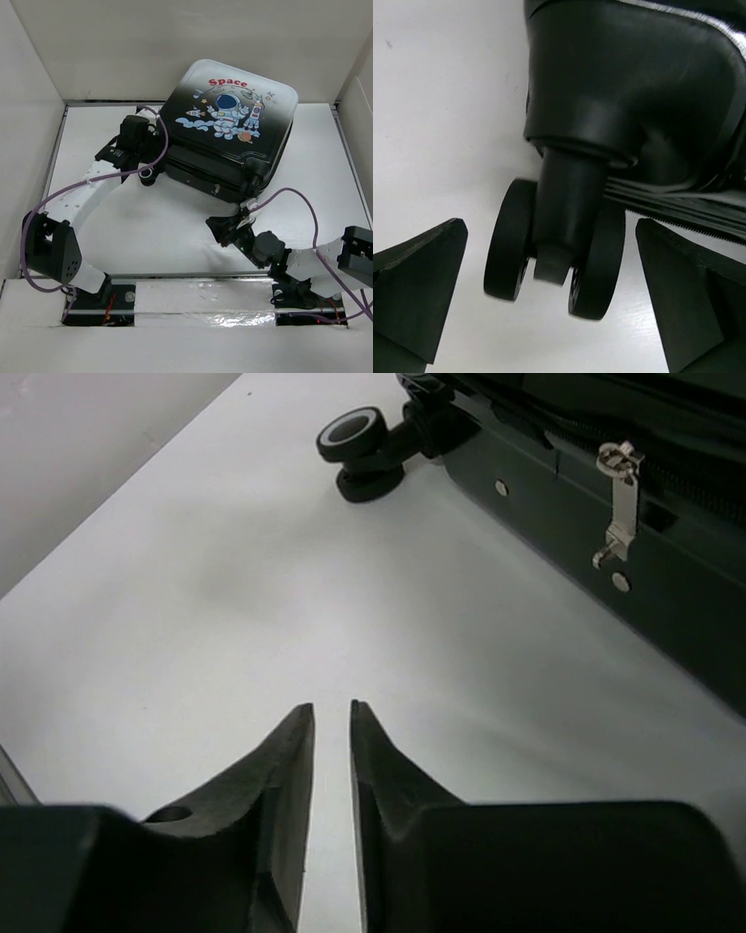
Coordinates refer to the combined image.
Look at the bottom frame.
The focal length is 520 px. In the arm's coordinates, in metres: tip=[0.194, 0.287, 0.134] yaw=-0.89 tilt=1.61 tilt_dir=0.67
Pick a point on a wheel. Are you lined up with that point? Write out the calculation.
Wheel: pixel (353, 437)
Going straight down, the gripper lands at: (433, 843)
Offset right in the image ≈ -0.006 m
Offset up in the image ≈ 0.256 m
Image right, in the arm's axes = (cos(yaw), sin(yaw)) = (cos(-0.89), sin(-0.89)) = (0.629, -0.777)
Image up, in the arm's axes = (-sin(yaw), cos(yaw)) = (0.777, 0.629)
Move = offset right × image right + offset up × image up = -0.006 × (0.629, -0.777) + 0.256 × (0.777, 0.629) = (0.195, 0.166) m
Target = tip + move = (0.194, 0.287) + (0.195, 0.166) = (0.389, 0.453) m
Length of the move = √(0.195² + 0.166²) = 0.256 m
Lined up (within 0.02 m)? 0.256 ≥ 0.02, so no
